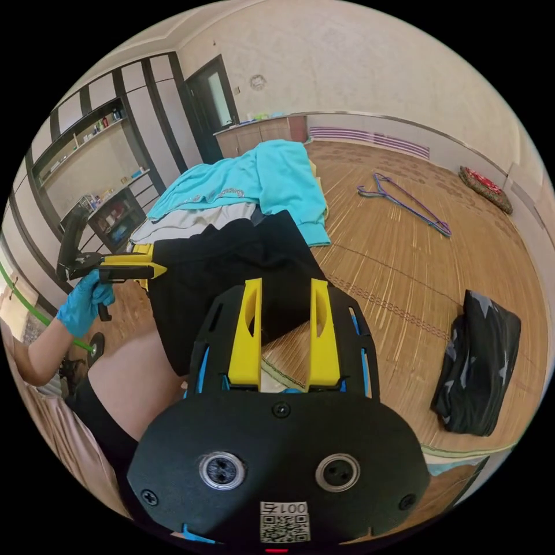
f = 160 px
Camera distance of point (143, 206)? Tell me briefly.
Seen from the camera, point (143, 206) lies at a depth of 79.8in.
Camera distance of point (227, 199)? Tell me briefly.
Seen from the camera, point (227, 199) lies at a depth of 17.0in.
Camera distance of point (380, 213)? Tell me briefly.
Seen from the camera, point (380, 213) lies at a depth of 17.1in.
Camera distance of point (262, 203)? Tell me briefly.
Seen from the camera, point (262, 203) lies at a depth of 17.3in.
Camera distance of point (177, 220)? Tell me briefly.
Seen from the camera, point (177, 220) lies at a depth of 17.1in.
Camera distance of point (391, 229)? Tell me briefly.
Seen from the camera, point (391, 229) lies at a depth of 15.1in.
